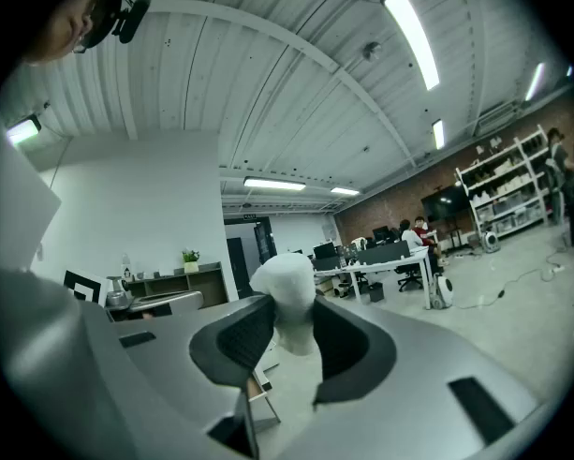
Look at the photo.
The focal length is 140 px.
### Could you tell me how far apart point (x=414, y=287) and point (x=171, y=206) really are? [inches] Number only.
145.1

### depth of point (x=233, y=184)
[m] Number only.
2.627

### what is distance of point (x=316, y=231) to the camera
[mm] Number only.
5093

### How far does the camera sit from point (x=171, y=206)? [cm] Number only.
100.4

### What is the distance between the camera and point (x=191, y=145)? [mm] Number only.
1232

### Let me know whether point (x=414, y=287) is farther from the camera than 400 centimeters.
No.

